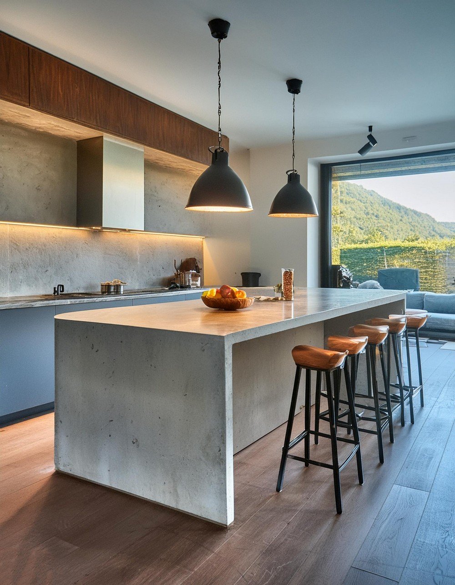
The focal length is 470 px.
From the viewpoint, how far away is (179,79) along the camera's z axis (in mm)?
4320

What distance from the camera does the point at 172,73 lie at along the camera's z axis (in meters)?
4.16

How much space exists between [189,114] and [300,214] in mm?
2208

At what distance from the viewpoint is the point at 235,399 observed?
2799 millimetres

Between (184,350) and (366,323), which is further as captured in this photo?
(366,323)

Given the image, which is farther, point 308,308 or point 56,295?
point 56,295

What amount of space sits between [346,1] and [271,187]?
12.4 feet

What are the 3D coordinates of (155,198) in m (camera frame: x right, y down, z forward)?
(-0.90, -1.18, 5.88)

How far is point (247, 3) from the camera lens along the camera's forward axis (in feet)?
10.0

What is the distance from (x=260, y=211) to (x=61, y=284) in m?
3.32

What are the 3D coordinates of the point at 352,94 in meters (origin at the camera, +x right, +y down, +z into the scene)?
(1.26, -2.00, 4.75)

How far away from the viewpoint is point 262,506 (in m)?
2.15

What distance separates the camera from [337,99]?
193 inches

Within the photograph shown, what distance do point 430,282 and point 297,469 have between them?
5.05 meters

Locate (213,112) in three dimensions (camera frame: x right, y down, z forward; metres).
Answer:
(-0.16, -2.03, 5.28)

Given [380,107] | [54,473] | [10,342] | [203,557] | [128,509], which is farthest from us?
[380,107]

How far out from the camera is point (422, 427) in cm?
320

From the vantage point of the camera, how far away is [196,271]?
20.3 ft

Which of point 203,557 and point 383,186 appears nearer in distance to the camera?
point 203,557

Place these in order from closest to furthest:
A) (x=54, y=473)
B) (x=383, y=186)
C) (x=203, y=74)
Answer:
(x=54, y=473) < (x=203, y=74) < (x=383, y=186)

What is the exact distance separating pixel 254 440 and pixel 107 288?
2542 millimetres

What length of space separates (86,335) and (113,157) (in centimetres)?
273

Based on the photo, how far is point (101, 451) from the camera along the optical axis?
2334mm
